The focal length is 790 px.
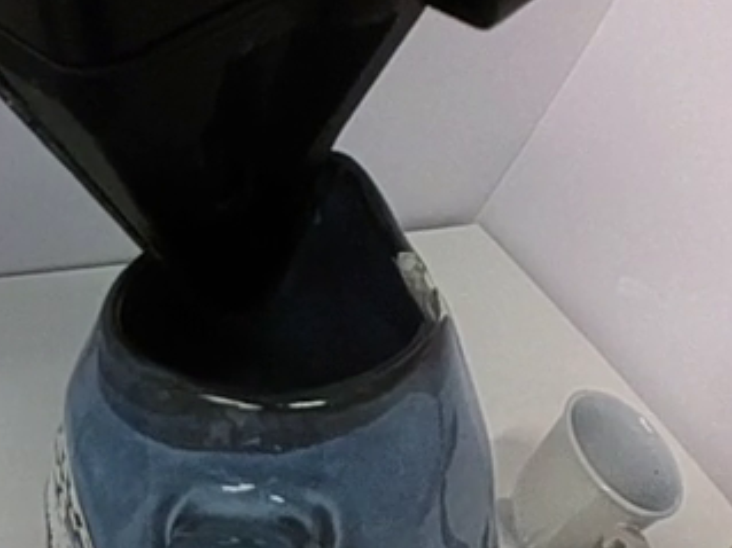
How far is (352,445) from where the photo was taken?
9.8 cm

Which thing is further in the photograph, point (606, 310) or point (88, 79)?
point (606, 310)

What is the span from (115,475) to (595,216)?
0.659 meters

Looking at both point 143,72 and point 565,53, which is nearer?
point 143,72

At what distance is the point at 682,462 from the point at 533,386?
0.546 ft

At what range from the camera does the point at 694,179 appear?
63.9 cm

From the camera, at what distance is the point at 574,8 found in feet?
2.044

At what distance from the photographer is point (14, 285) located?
0.408 metres

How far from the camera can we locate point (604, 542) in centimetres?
38.6

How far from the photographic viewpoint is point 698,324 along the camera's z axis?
65.1 cm

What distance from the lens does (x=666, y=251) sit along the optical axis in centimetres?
66.3

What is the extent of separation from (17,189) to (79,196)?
1.56 inches

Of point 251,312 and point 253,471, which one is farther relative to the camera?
point 251,312

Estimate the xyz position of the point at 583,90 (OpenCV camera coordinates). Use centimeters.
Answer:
(20.3, -16.3, 69.3)

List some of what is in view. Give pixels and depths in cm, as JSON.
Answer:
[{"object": "small blue-grey pot", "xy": [267, 482], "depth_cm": 9.2}]

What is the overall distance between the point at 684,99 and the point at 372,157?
283 mm

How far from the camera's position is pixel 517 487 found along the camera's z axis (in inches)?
16.92

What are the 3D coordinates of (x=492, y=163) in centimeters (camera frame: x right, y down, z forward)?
(11.8, -10.0, 72.1)
